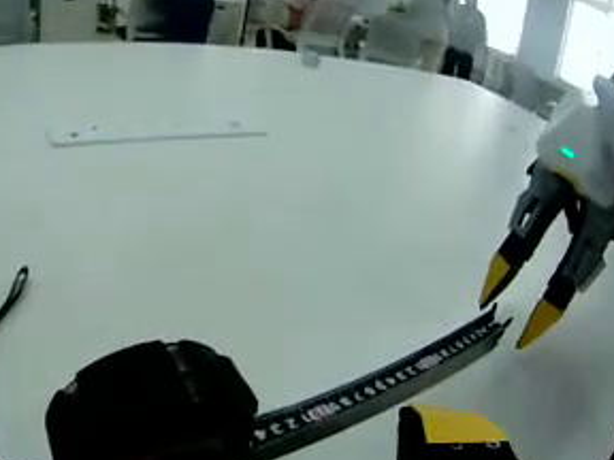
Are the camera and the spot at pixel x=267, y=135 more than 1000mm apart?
No.
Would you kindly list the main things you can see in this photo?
I can see a table, a tape measure with its tape pulled out, a long thin strip, part of a strap or cord, robot gripper fingers, and chairs and people in the background.
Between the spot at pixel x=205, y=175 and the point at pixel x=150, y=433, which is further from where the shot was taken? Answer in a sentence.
The farther one is the spot at pixel x=205, y=175.
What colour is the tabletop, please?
The tabletop is white.
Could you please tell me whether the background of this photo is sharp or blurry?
The background is blurry.
